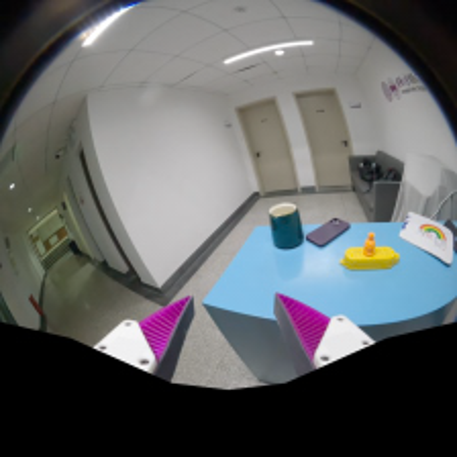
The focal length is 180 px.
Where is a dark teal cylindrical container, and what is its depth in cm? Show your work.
Pixel: (286, 225)
Edge pixels: (272, 228), (301, 223)
Apparent size = sqrt((301 - 272)^2 + (228 - 223)^2) = 29 px
Real size ≈ 8.7 cm
Depth = focal length * real size / apparent size = 180 * 8.7 / 29 = 54.0 cm
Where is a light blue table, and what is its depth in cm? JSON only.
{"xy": [307, 276], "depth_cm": 40.4}
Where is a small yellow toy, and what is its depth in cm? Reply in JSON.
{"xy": [370, 254], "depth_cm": 32.8}
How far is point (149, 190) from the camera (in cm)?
177.2
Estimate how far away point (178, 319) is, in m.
0.112
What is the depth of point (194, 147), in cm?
238.7
